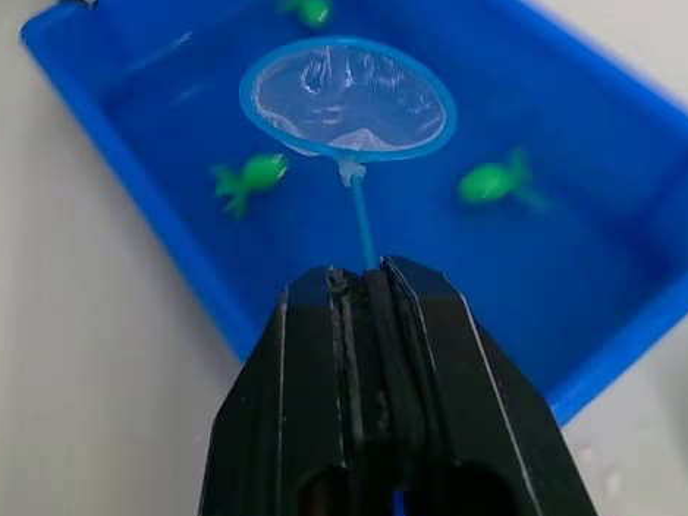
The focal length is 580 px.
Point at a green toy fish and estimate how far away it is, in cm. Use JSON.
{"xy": [490, 182], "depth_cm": 25.3}
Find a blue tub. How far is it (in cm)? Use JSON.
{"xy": [657, 211], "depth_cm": 23.0}
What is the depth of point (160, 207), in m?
0.226
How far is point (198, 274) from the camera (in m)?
0.209
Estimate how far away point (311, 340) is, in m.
0.066
